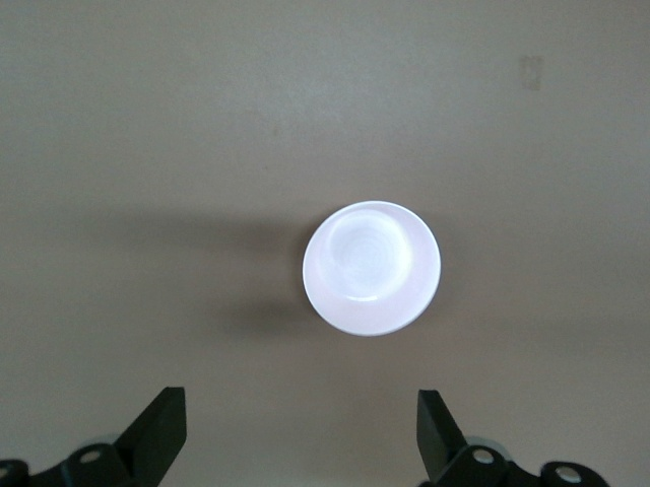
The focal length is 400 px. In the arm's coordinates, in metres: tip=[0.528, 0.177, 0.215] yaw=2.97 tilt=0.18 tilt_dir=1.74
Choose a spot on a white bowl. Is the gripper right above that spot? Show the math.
White bowl: pixel (371, 264)
Going straight down, the gripper lands at: (302, 256)
Offset right in the picture: about 0.065 m
Offset up in the picture: about -0.012 m
Picture right, in the arm's axes = (cos(yaw), sin(yaw)) = (cos(2.97), sin(2.97)) = (-0.985, 0.171)
Picture up, in the arm's axes = (-sin(yaw), cos(yaw)) = (-0.171, -0.985)
Move = offset right * picture right + offset up * picture up = 0.065 * (-0.985, 0.171) + (-0.012) * (-0.171, -0.985) = (-0.062, 0.023) m
New position = tip + move = (0.528, 0.177) + (-0.062, 0.023) = (0.466, 0.200) m
Length of the move = sqrt((-0.062)^2 + 0.023^2) = 0.066 m
Lined up (within 0.02 m)? 0.066 >= 0.02, so no
